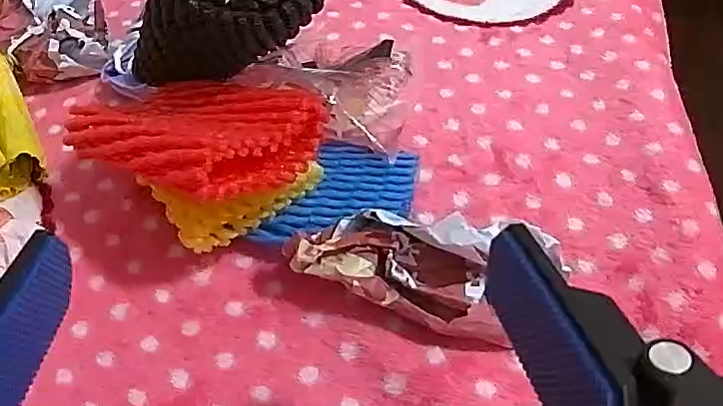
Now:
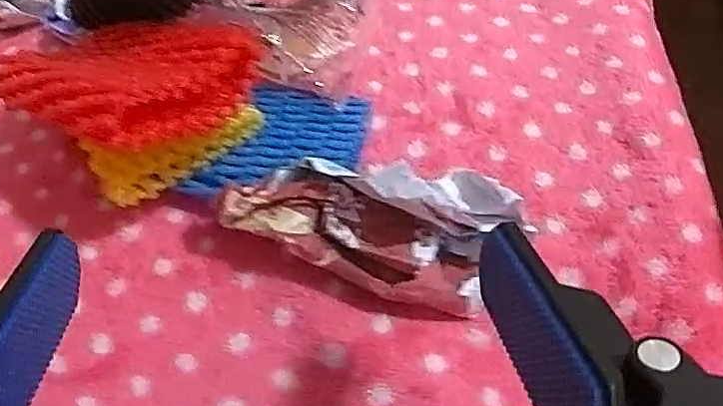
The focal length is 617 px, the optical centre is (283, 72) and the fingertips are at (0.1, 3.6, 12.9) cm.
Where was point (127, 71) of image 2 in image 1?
[211, 129]
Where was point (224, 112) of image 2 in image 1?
[295, 167]
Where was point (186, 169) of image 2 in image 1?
[256, 219]
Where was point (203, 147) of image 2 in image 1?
[272, 199]
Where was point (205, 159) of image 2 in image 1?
[272, 209]
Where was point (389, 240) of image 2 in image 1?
[443, 281]
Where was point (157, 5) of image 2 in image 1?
[222, 66]
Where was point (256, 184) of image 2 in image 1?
[321, 232]
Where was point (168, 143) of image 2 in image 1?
[244, 195]
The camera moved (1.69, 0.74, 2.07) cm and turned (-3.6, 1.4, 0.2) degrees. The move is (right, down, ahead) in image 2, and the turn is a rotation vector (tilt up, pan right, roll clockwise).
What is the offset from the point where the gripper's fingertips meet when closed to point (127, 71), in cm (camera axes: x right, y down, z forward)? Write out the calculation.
Same point in image 1: (211, 129)
Lens distortion: small
With the camera's turn undone = (211, 129) rotated by (3.6, -1.4, -0.2) degrees = (196, 90)
Parallax in x = 196 - 127 = 69 px
Pixels from centre = 196 - 283 = -87 px
Depth = (focal length × move right - pixels from centre × move ahead) / parallax = (617 × 1.69 - (-87) × 2.07) / 69 = (1042.73 - (-180.09)) / 69 = 1222.82 / 69 = 17.7 cm
Right of the camera = (x - centre x) × depth / focal length = (127 - 283) × 17.7 / 617 = -4.5 cm
Down from the camera = (y - centre y) × depth / focal length = (71 - 72) × 17.7 / 617 = 0.0 cm
Offset = (right, down, depth) - fingertips = (-4.5, 0.0, 17.7) - (0.1, 3.6, 12.9) = (-4.6, -3.6, 4.8) cm
Between the fingers? no
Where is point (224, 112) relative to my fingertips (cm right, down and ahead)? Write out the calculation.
Same point in image 1: (295, 167)
Lens distortion: small
With the camera's turn undone = (295, 167) rotated by (3.6, -1.4, -0.2) degrees = (280, 128)
Parallax in x = 280 - 224 = 56 px
Pixels from centre = 280 - 283 = -3 px
Depth = (focal length × move right - pixels from centre × move ahead) / parallax = (617 × 1.69 - (-3) × 2.07) / 56 = (1042.73 - (-6.21)) / 56 = 1048.94 / 56 = 18.7 cm
Right of the camera = (x - centre x) × depth / focal length = (224 - 283) × 18.7 / 617 = -1.8 cm
Down from the camera = (y - centre y) × depth / focal length = (112 - 72) × 18.7 / 617 = 1.2 cm
Offset = (right, down, depth) - fingertips = (-1.8, 1.2, 18.7) - (0.1, 3.6, 12.9) = (-1.9, -2.4, 5.8) cm
Between the fingers? no
